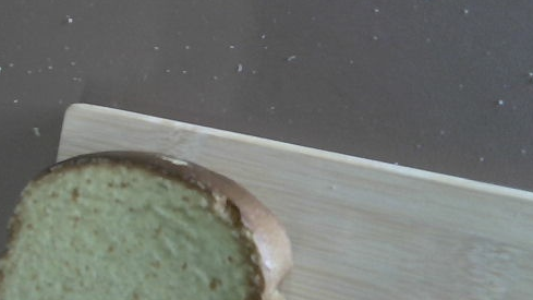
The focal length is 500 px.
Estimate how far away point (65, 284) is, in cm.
16.8
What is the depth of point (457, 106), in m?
0.188
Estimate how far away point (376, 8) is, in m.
0.196
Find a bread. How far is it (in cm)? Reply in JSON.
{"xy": [140, 253], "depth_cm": 15.9}
